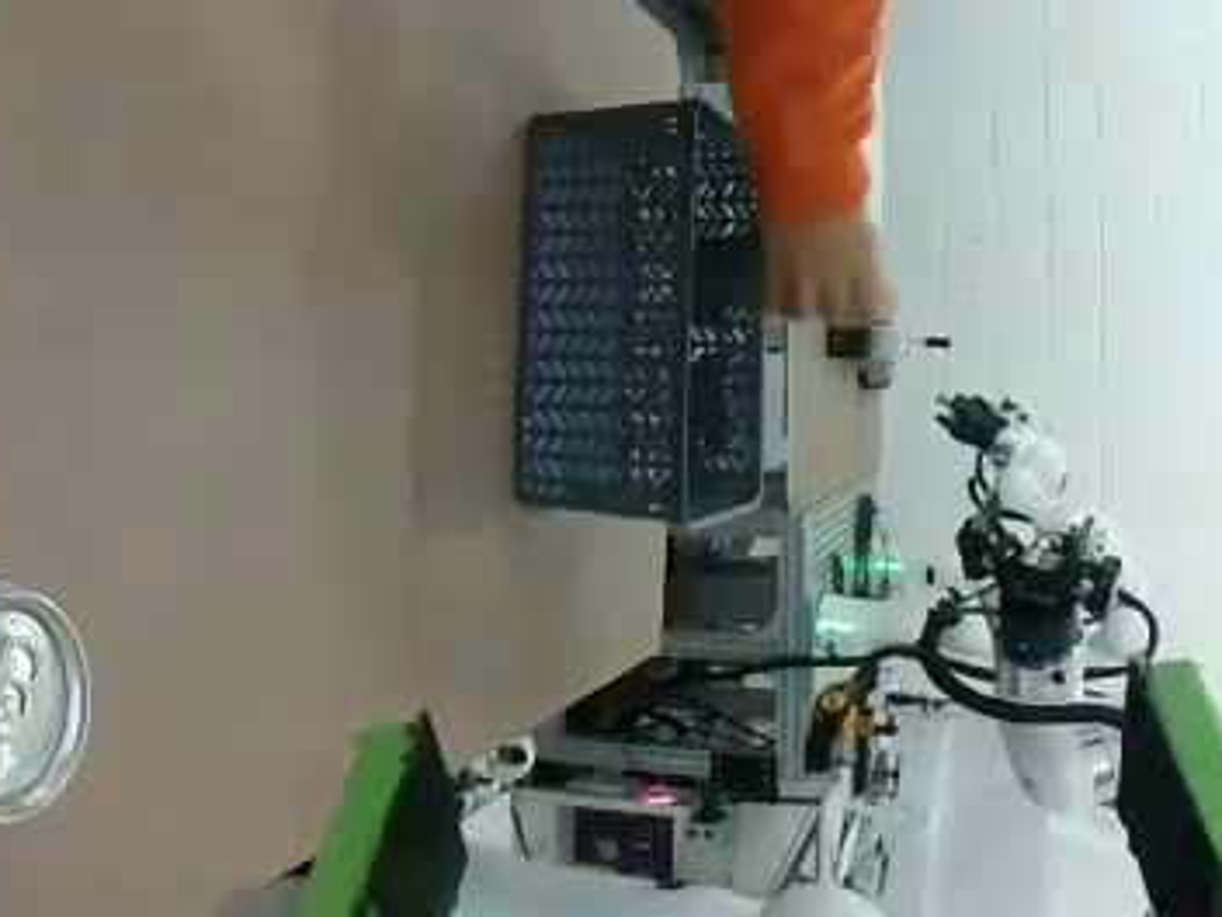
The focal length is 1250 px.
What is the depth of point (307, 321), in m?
0.609
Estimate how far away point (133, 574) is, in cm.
48.2
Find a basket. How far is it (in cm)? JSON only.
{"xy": [643, 234], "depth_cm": 84.3}
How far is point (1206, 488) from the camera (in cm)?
439.9
